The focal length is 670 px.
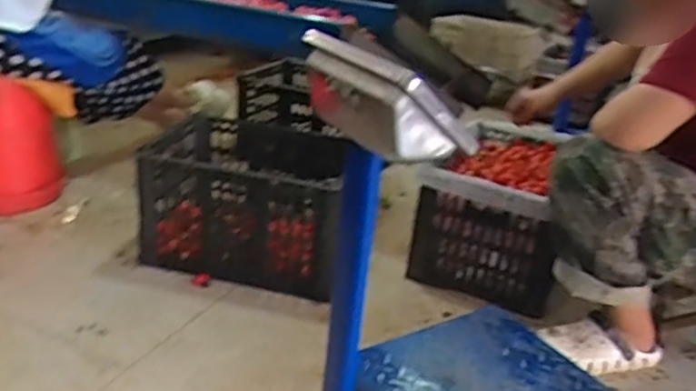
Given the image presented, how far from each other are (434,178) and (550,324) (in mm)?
388

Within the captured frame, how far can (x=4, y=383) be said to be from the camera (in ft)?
3.83

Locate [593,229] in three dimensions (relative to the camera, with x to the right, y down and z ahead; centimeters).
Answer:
(42.9, 6.0, 117.6)

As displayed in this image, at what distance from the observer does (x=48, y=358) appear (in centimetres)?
123.3

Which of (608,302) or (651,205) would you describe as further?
(608,302)

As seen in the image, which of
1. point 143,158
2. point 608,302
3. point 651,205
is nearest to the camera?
point 651,205

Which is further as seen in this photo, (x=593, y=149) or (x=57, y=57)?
(x=57, y=57)

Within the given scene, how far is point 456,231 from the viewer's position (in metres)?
1.51

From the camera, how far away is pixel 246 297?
1.46 m

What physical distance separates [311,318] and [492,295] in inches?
17.59

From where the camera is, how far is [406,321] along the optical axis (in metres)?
1.48

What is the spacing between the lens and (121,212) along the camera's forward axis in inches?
71.42

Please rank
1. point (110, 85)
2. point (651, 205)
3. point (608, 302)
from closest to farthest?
1. point (651, 205)
2. point (608, 302)
3. point (110, 85)

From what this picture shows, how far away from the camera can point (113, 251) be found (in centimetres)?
157.2

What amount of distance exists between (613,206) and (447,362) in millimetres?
397

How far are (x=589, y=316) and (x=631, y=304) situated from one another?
0.09 metres

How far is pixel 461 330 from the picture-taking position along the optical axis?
1275 mm

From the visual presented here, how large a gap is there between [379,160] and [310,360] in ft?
1.97

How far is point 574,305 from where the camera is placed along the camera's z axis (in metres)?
1.34

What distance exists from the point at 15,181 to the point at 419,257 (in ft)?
3.51

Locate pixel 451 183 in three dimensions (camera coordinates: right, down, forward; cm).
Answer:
(22.5, -2.7, 147.0)

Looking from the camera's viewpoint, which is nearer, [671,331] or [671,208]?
[671,208]

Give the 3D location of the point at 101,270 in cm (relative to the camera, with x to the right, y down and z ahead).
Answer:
(-55.0, 16.7, 149.9)
